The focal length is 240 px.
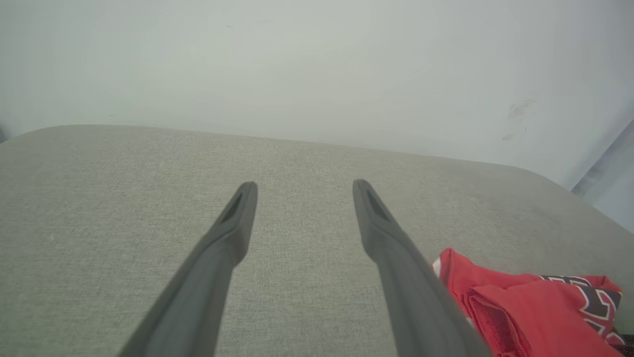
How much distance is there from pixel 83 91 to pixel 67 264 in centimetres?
53.6

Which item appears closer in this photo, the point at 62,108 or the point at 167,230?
the point at 167,230

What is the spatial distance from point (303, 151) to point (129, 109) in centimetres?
45.4

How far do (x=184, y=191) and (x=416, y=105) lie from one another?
596 millimetres

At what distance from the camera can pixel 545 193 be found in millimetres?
457

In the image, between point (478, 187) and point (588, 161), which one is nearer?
point (478, 187)

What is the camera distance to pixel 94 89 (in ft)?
1.703

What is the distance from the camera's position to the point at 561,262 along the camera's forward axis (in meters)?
0.293

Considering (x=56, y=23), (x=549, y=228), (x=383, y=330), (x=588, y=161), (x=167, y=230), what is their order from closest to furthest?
(x=383, y=330)
(x=167, y=230)
(x=549, y=228)
(x=56, y=23)
(x=588, y=161)

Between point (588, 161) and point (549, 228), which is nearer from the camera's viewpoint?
point (549, 228)

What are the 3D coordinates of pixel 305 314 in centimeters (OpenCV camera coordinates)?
(-1.0, 11.2, 18.6)

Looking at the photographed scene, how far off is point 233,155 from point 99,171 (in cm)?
15.8

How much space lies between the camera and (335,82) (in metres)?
0.587

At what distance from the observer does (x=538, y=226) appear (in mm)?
350

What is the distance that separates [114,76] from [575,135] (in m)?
1.374

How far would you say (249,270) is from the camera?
206 millimetres

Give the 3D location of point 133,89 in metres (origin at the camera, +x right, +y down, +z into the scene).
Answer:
(-0.416, -0.181, 0.532)

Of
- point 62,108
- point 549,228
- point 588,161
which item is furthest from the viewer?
point 588,161

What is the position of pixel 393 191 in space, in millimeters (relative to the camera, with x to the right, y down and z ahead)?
(107, 30, 350)

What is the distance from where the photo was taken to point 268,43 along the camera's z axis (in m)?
0.521

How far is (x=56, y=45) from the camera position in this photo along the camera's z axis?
46.2 cm

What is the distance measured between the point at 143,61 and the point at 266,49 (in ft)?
0.858

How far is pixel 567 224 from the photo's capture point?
1.230 feet
